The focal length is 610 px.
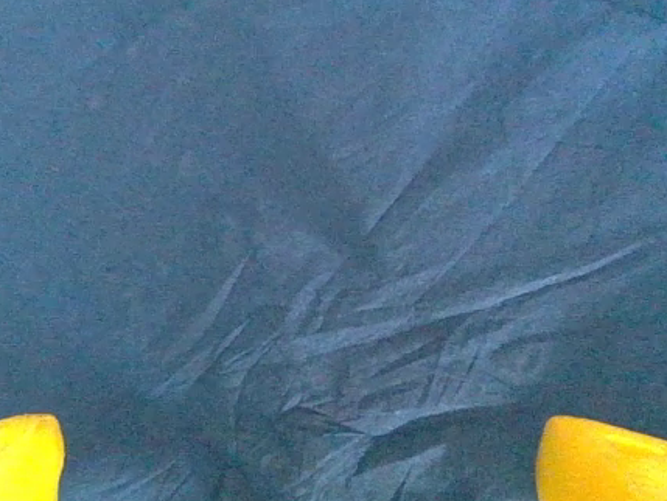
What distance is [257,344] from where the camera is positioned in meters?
0.10

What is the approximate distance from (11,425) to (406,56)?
3.31 inches

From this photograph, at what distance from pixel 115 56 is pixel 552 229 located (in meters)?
0.08

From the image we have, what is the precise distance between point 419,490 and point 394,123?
0.197ft

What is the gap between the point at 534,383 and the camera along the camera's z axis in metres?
0.10

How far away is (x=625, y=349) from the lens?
98 mm

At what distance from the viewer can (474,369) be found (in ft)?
0.33

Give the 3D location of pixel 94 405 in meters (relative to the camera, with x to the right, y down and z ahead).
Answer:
(-0.041, 0.027, 0.104)

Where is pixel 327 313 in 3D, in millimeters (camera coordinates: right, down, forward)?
(-1, 10, 102)

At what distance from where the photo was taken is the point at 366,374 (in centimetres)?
10.1

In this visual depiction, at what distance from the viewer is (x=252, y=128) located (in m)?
0.10

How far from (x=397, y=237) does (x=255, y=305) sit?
2.6 cm

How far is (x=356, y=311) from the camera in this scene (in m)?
0.10

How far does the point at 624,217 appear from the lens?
99 mm

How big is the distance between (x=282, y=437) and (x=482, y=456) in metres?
0.03

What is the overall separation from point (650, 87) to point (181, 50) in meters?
0.08

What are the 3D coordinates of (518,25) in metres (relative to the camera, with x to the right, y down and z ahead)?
(0.032, -0.038, 0.103)

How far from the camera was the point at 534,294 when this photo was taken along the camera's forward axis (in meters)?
0.10
